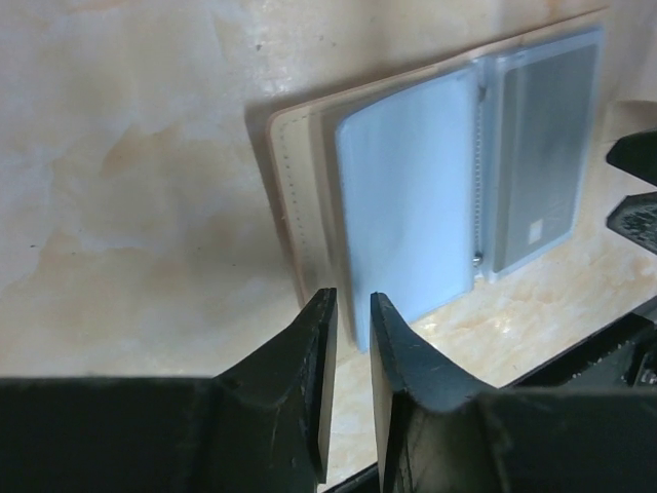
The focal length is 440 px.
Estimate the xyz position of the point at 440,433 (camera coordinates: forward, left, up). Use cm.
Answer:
(4.4, -1.1, -1.9)

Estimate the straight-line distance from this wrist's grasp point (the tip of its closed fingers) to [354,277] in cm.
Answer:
1.2

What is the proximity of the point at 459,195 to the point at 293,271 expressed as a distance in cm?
7.0

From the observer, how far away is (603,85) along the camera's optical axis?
0.194 m

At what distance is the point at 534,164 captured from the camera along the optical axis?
179 mm

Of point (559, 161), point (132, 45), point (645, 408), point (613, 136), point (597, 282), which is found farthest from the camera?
point (597, 282)

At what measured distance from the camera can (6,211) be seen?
106 millimetres

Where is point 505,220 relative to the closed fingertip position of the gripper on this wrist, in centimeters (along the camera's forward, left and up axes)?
(3.4, -6.7, 3.0)

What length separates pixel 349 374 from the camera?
0.621 feet

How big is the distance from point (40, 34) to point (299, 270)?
0.304 ft

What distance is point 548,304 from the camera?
9.88 inches

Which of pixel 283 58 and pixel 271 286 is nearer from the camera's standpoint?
pixel 283 58

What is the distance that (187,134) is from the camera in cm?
11.8

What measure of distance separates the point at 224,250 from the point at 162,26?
0.062 metres

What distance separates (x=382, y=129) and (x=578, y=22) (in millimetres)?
102

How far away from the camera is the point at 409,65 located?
142 mm

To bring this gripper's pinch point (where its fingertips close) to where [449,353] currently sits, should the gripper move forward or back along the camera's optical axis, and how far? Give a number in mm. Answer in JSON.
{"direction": "forward", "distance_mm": 72}

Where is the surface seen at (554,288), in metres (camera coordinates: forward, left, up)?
(0.247, -0.130, -0.024)

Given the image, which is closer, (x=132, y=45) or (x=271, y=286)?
(x=132, y=45)

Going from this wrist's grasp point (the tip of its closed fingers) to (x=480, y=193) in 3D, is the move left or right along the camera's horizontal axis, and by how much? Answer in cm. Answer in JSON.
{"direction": "right", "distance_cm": 5.3}

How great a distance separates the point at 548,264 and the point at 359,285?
0.425 feet

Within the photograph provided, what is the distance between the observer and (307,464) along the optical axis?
0.223ft

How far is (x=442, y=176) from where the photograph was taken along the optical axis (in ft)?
0.523

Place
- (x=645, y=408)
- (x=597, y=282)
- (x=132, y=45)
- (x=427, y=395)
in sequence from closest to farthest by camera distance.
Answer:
(x=645, y=408)
(x=427, y=395)
(x=132, y=45)
(x=597, y=282)

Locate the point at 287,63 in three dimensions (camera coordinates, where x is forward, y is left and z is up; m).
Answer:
(0.123, 0.011, 0.051)

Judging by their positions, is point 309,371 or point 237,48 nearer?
point 309,371

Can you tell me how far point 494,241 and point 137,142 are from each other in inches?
5.58
